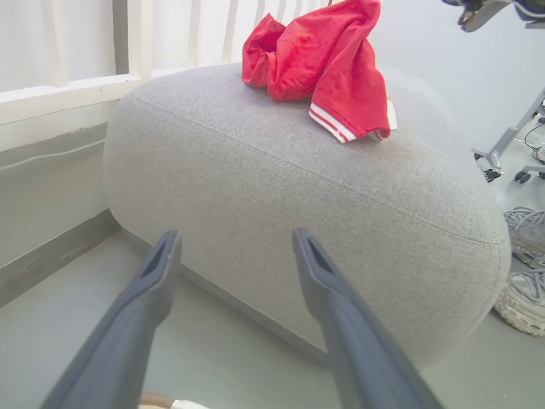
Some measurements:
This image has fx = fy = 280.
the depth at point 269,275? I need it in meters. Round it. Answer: 0.35
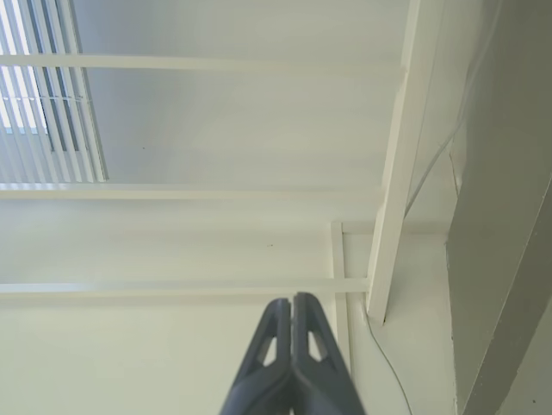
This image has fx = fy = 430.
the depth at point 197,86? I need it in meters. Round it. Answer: 0.92
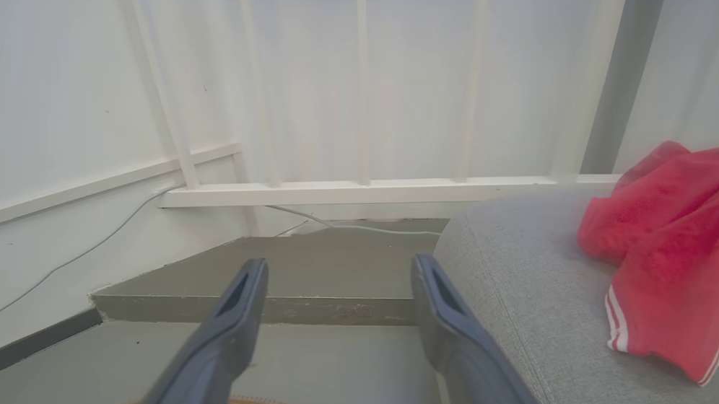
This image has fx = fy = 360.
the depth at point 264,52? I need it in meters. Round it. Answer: 0.88
